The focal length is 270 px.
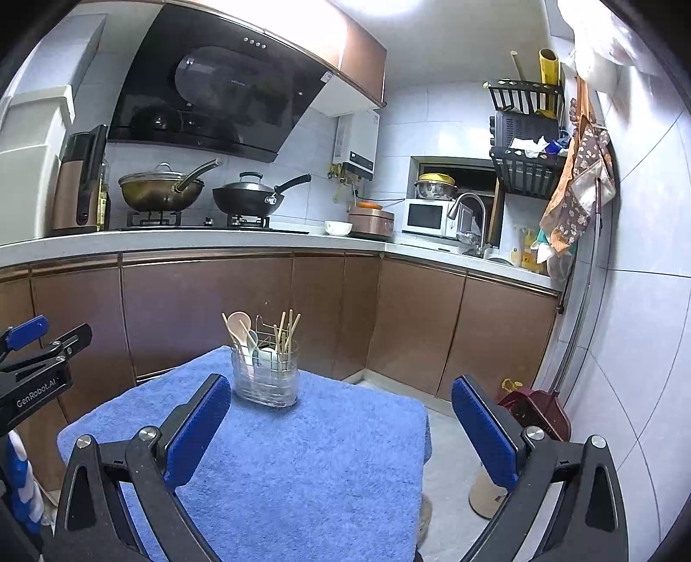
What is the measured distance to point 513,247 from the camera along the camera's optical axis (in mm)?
1358

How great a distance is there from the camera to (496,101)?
889 mm

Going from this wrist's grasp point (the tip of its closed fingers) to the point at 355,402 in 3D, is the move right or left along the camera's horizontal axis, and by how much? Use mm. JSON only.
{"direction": "right", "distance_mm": 31}

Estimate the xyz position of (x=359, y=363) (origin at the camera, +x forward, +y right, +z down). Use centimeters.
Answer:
(144.7, 10.2, 34.8)

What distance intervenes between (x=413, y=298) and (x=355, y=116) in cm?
129.2

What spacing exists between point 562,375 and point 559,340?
5.16 inches

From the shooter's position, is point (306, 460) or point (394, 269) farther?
point (394, 269)

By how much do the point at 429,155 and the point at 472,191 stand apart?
0.397 meters

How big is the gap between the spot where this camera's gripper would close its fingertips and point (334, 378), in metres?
1.205

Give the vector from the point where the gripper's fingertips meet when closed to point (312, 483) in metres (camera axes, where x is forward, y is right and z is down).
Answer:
(0.206, -0.046, 0.242)

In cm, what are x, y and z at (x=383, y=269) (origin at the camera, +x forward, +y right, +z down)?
(136.5, 21.9, -16.1)

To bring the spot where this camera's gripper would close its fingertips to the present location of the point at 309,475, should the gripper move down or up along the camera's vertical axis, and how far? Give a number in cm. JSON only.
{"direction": "down", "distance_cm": 23.8}

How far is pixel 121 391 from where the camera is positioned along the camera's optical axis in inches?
19.41

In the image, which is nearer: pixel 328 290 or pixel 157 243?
pixel 157 243

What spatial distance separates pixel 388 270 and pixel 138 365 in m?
1.168

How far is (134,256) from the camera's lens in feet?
1.573

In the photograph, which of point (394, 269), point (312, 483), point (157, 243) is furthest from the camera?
point (394, 269)

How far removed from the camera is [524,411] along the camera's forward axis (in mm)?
706

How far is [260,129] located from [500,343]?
148.7 centimetres

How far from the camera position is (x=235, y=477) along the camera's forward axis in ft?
1.040

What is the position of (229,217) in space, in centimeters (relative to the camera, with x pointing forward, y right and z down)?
(99.8, -46.3, -34.6)

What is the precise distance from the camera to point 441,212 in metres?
1.595

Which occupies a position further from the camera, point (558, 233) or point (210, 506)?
point (558, 233)

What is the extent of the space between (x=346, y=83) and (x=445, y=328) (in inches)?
52.71

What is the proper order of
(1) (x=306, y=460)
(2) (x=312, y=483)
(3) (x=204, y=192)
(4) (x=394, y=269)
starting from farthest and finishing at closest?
(4) (x=394, y=269) > (3) (x=204, y=192) > (1) (x=306, y=460) > (2) (x=312, y=483)

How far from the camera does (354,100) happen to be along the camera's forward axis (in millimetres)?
1219

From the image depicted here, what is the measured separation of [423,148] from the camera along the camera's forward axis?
1.633 m
